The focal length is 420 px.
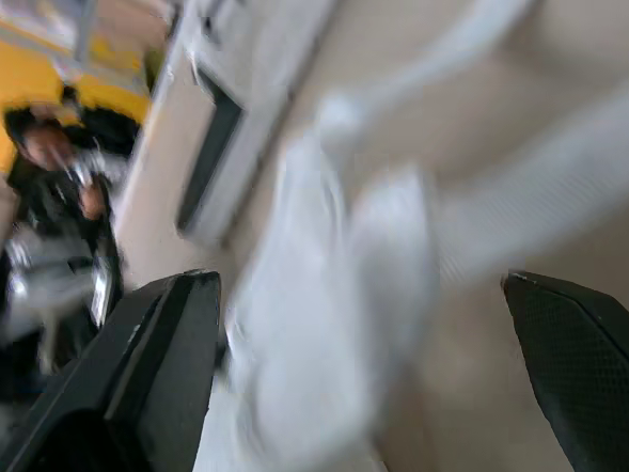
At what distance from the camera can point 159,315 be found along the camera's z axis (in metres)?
0.068

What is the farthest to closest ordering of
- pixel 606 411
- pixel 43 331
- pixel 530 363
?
pixel 43 331 → pixel 530 363 → pixel 606 411

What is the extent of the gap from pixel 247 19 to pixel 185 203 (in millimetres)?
139

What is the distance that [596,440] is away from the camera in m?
0.067

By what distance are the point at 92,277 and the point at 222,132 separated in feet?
0.412

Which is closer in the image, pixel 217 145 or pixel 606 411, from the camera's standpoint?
pixel 606 411

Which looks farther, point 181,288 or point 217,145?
point 217,145

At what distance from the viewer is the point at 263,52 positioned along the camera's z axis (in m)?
0.257

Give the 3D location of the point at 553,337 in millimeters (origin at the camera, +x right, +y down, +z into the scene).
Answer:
(46, 20, 79)

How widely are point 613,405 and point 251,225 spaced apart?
242mm

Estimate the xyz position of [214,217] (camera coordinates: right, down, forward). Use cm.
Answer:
(-7.0, -1.3, 29.1)

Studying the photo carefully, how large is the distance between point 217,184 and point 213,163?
0.017 metres

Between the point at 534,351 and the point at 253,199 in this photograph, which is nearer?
the point at 534,351

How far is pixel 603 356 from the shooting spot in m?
0.064

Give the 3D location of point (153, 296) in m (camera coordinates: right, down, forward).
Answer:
(-0.029, 0.011, 0.075)

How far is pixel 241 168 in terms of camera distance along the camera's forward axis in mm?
285

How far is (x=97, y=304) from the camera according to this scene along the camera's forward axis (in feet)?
0.755

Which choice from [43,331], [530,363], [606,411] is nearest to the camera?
[606,411]

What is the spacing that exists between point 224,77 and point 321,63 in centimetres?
6.1

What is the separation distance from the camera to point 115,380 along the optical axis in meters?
0.056

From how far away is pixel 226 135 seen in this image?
283mm

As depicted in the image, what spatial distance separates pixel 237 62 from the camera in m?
0.253

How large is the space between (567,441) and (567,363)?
0.048 ft
